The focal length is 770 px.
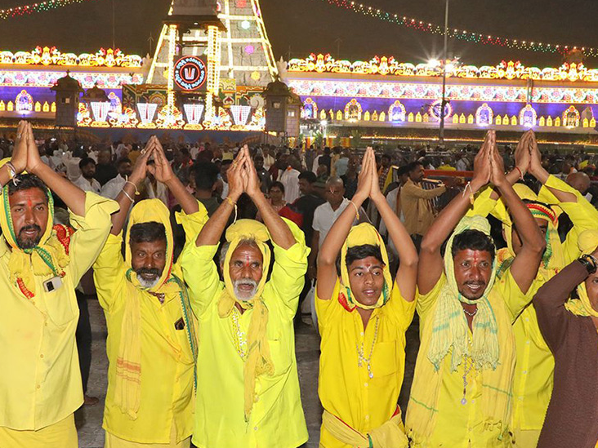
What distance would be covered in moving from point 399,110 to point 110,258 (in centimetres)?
4807

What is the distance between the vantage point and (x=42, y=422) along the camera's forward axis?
9.85 ft

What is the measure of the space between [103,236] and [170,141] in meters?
24.0

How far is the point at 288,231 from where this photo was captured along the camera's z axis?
10.4ft

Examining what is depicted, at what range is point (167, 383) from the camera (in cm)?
325

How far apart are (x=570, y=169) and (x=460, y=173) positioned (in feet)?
10.2

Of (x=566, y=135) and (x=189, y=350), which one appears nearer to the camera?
(x=189, y=350)

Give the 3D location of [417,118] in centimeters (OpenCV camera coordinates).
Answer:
(776, -690, 5038)

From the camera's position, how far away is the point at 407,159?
63.7 feet

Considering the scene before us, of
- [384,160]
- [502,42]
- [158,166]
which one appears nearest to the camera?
[158,166]

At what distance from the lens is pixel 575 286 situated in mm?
3112

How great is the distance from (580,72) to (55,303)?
177 feet

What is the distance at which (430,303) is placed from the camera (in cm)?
330

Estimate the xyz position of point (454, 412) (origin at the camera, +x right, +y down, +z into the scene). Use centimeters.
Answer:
(64, 77, 315)

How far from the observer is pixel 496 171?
10.9ft

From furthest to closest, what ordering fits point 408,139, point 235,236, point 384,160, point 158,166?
point 408,139 → point 384,160 → point 158,166 → point 235,236

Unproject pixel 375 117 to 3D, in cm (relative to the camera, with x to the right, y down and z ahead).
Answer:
(496, -697, 5001)

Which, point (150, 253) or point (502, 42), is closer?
point (150, 253)

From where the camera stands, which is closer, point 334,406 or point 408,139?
point 334,406

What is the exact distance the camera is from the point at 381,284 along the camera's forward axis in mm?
3146

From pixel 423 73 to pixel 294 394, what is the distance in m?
48.6

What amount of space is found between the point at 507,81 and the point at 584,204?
49.5 metres

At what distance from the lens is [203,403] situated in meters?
3.17
